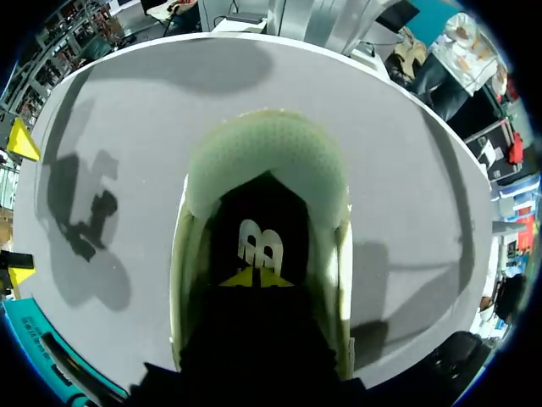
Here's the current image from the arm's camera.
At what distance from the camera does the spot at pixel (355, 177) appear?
Roughly 0.168 m from the viewpoint.
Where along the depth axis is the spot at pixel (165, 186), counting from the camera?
0.152 m from the camera.
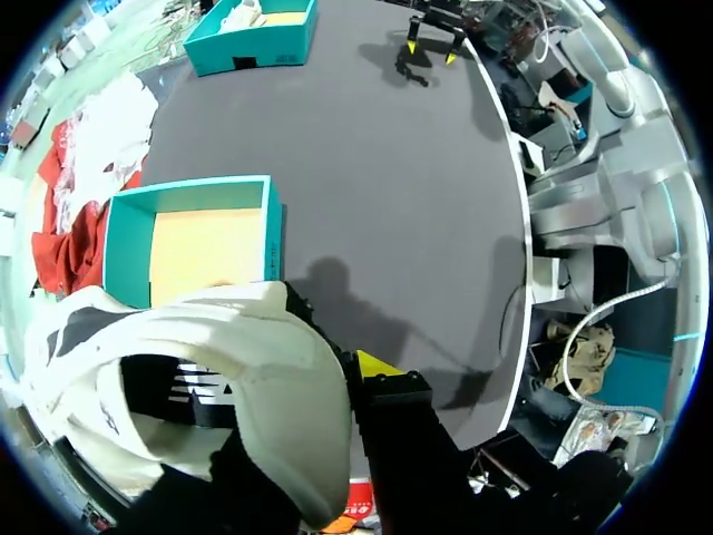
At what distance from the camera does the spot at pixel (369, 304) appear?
Roughly 0.434 m from the viewpoint.
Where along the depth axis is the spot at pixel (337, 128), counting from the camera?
0.438 m from the camera.
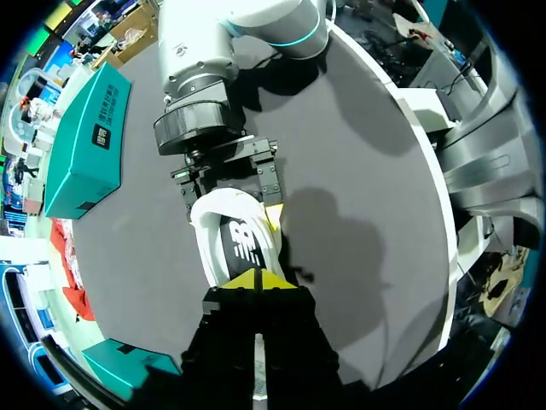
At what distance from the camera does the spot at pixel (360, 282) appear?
Roughly 0.227 m from the viewpoint.
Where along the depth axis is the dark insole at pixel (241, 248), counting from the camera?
0.217 m from the camera.
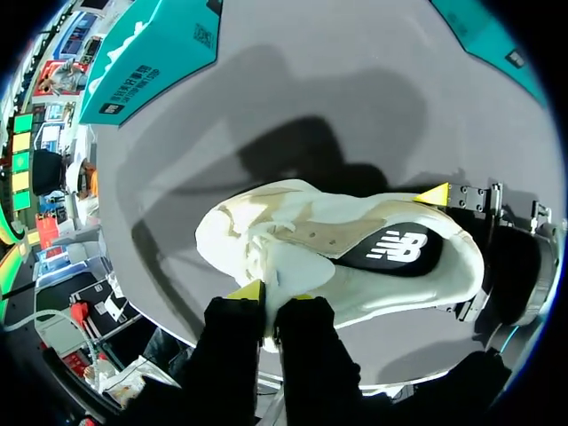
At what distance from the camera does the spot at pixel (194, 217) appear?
Roughly 0.278 m from the viewpoint.
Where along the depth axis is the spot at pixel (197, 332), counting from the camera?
0.359 m from the camera.
